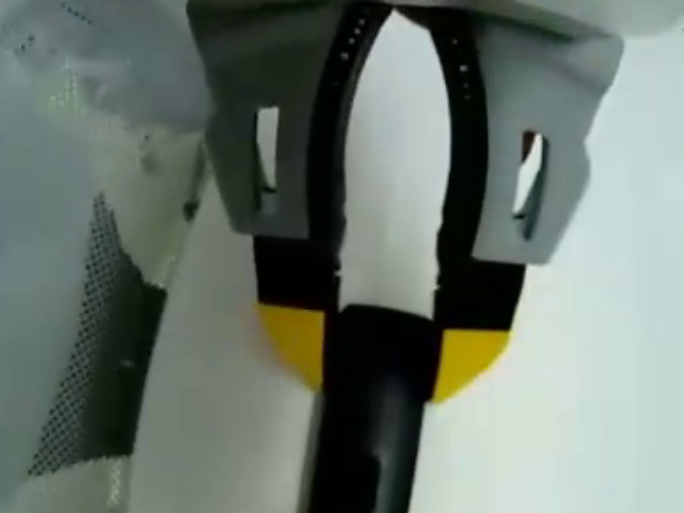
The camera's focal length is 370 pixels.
From the lens, the spot at pixel (603, 349) is about 14.2 cm away.
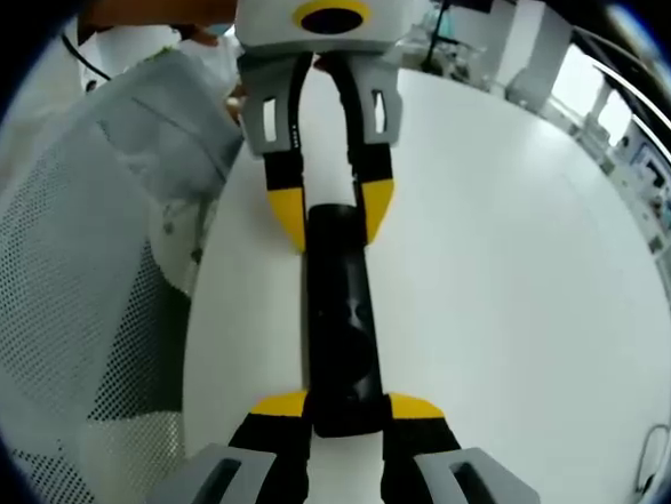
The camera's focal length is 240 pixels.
From the lens, the spot at pixel (526, 418) is about 9.9 cm away.
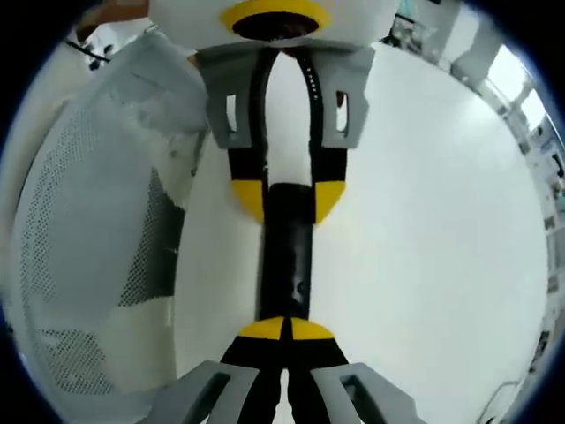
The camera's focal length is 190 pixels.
From the lens, the spot at pixel (385, 330) is about 12.9 cm away.
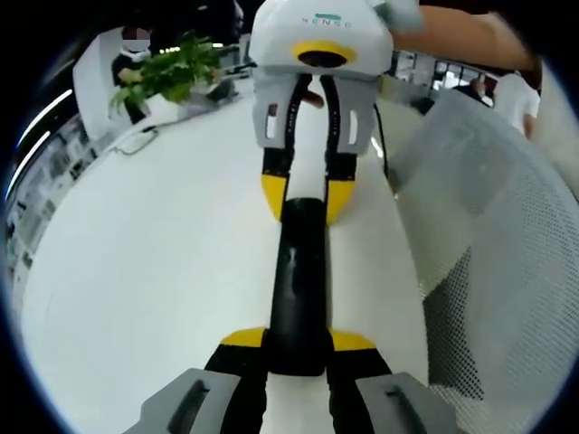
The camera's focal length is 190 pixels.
From the lens, the spot at pixel (407, 268) is about 15.1 cm away.
